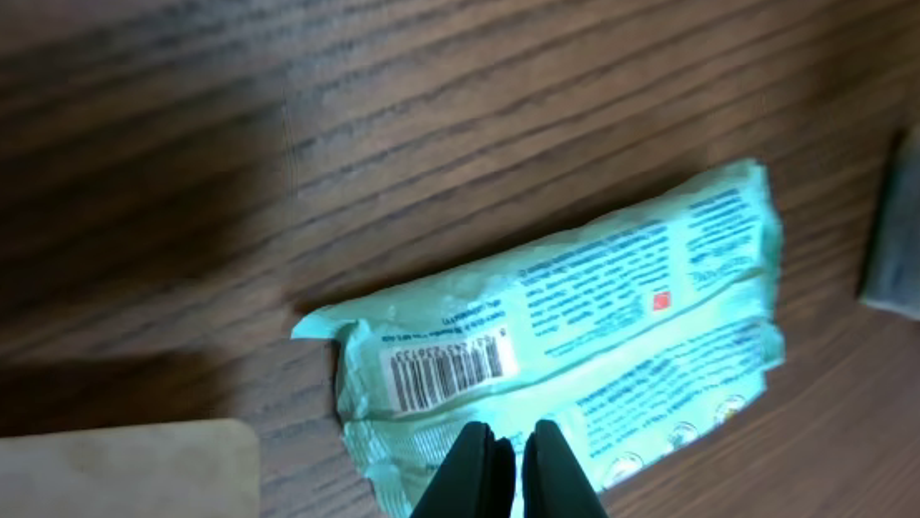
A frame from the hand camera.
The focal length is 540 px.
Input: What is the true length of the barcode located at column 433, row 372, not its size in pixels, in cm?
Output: 2.8 cm
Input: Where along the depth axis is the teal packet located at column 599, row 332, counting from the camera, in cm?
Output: 12.9 cm
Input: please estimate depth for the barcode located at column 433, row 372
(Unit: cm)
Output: 11.7 cm
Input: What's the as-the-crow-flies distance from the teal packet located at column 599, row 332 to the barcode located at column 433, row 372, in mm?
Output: 41 mm
